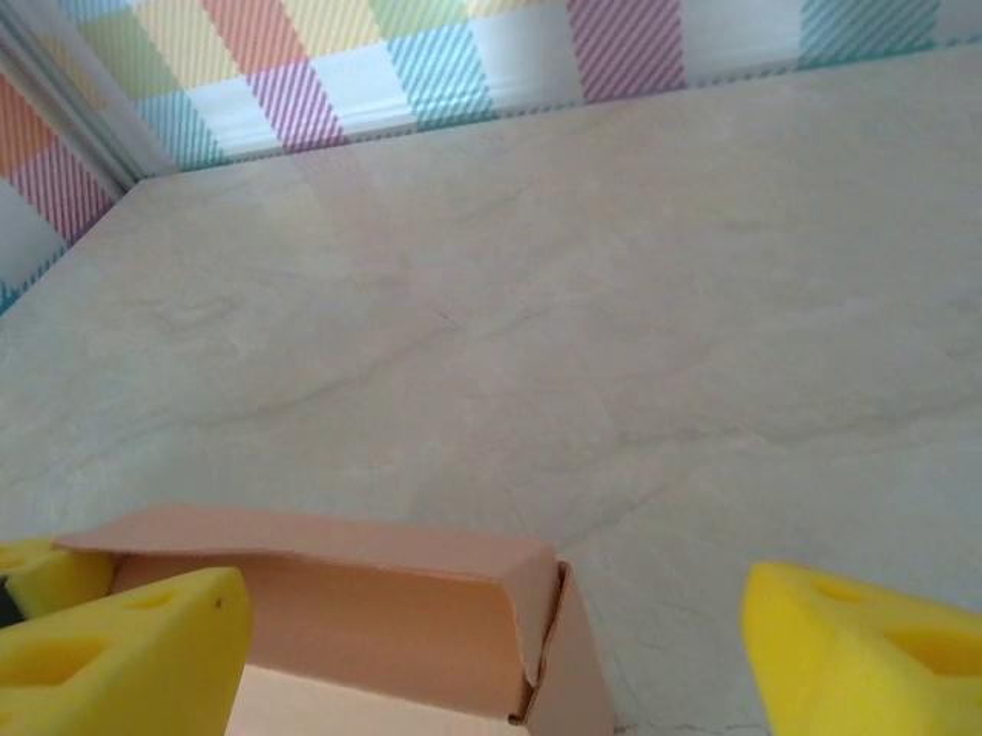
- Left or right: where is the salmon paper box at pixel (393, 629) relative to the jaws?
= left
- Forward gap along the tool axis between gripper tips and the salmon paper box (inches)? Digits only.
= 1.6
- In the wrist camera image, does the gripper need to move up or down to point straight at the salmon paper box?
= down
